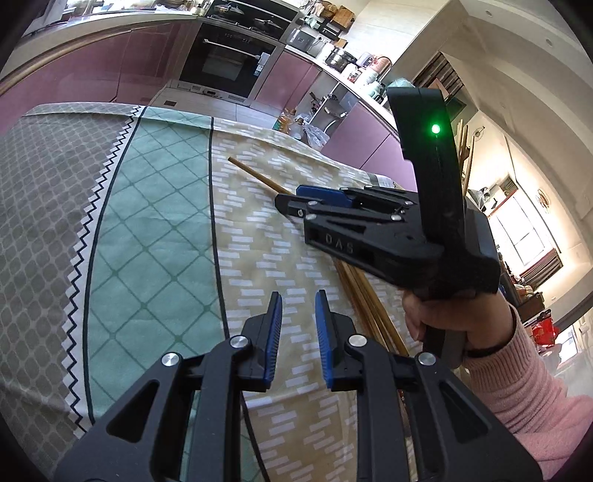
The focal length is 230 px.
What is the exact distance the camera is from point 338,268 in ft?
0.66

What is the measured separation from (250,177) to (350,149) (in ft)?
3.91

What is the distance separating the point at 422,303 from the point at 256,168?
193 mm

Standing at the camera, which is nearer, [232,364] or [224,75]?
[232,364]

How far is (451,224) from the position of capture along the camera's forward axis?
9.4 cm

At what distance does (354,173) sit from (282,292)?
26.9 centimetres

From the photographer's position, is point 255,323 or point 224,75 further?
point 224,75

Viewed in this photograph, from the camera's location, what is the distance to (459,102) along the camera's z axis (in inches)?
116.04

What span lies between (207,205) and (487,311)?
8.06 inches

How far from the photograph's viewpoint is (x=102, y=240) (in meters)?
0.10

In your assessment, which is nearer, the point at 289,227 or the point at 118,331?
the point at 118,331

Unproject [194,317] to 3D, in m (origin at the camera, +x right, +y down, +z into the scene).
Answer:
(-0.059, 0.044, 0.114)

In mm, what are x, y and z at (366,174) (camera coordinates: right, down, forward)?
(119, -114, 377)

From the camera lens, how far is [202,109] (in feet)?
5.29

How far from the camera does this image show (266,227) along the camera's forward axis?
0.604 ft

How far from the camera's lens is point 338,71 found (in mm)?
1632

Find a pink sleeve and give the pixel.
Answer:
[516,386]

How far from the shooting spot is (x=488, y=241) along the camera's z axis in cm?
10.2
